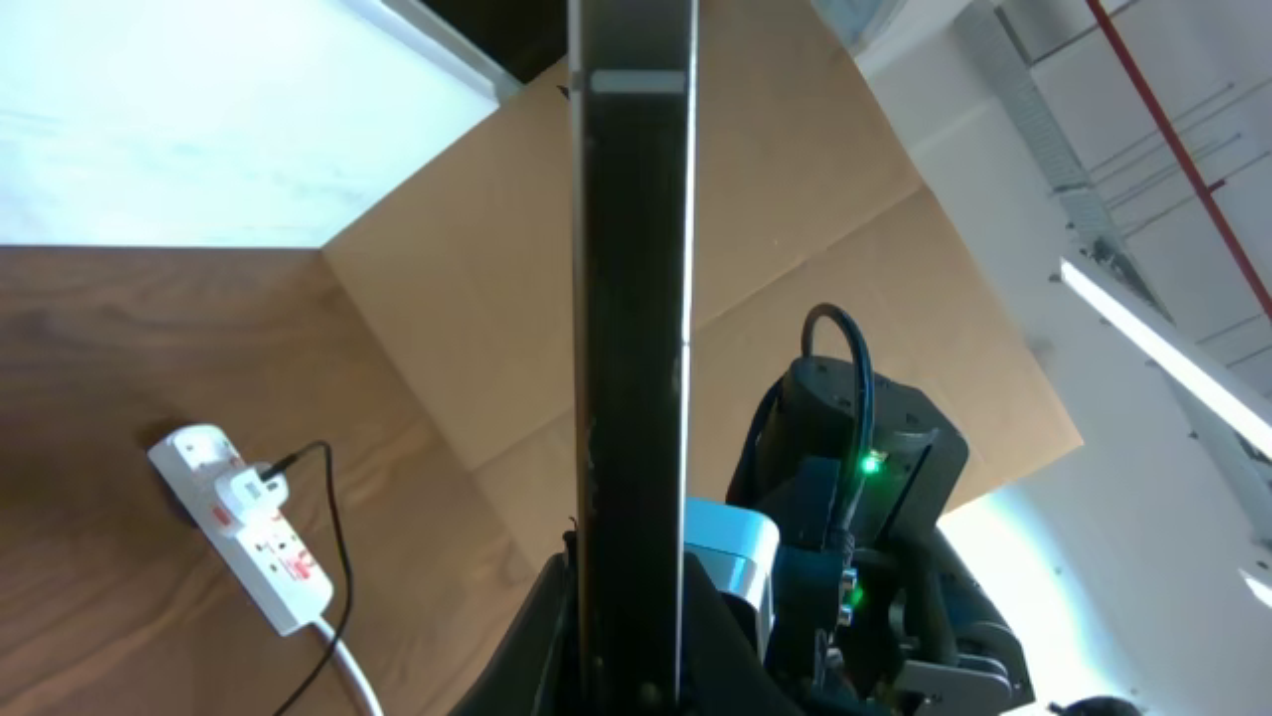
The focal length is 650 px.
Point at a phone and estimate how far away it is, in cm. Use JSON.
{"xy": [635, 299], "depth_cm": 5.7}
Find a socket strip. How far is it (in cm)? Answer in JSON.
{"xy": [237, 522], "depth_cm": 54.9}
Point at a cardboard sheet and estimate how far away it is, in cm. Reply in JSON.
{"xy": [497, 299], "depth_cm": 95.1}
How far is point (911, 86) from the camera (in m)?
3.080
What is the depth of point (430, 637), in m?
0.737
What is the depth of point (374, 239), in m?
0.964
